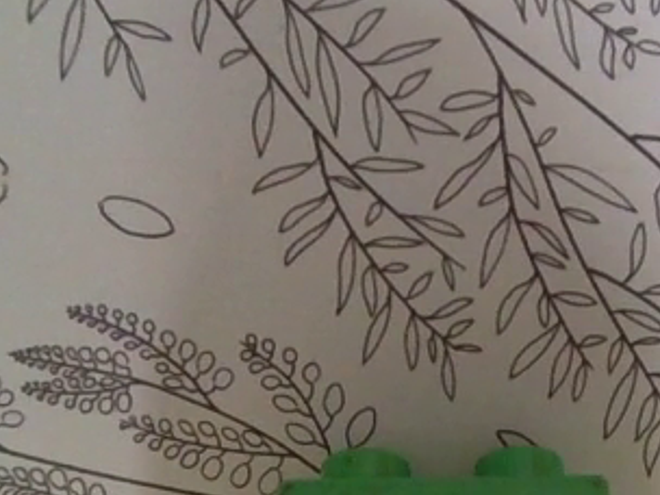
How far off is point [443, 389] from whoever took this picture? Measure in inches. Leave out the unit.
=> 3.5
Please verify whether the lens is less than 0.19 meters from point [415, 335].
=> Yep
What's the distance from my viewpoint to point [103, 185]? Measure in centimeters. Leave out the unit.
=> 9.2
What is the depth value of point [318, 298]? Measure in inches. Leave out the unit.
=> 3.6
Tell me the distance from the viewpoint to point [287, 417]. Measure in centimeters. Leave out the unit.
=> 9.2
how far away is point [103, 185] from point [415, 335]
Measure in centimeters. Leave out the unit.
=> 3.6
